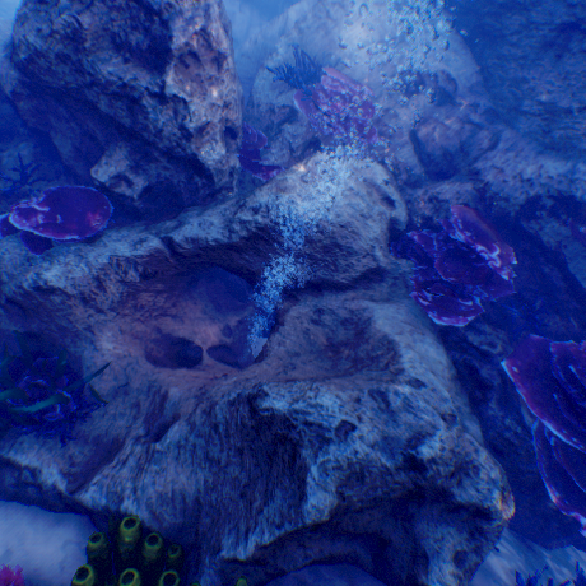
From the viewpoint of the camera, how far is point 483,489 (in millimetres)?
3823

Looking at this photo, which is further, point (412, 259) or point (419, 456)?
point (412, 259)

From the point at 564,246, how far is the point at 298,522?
4.82 m

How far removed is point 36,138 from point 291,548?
621cm

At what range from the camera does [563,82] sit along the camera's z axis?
5437mm

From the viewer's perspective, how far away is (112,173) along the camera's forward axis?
4.94 metres

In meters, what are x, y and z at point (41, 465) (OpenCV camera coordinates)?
(-2.59, 1.75, 4.21)

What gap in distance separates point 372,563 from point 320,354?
6.53ft

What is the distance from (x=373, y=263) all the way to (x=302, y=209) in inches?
44.9

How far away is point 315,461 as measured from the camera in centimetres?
329

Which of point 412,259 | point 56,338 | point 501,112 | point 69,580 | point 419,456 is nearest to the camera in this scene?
point 419,456

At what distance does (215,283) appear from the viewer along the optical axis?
6518mm

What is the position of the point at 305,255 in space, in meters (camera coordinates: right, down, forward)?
(0.13, -0.46, 4.77)

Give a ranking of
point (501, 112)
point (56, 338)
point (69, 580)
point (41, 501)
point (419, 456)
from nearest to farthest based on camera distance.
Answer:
point (419, 456)
point (69, 580)
point (41, 501)
point (56, 338)
point (501, 112)

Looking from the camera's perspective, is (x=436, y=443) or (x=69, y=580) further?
(x=69, y=580)

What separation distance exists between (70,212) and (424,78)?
568 centimetres

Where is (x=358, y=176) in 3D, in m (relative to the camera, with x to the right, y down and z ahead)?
(0.81, -1.47, 5.03)

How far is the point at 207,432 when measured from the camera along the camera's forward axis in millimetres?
3845

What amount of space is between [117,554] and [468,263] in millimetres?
4605

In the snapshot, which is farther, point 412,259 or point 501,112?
point 501,112

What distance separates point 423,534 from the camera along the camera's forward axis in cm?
381

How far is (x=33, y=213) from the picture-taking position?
4579 millimetres

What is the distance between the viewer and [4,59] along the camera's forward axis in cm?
492
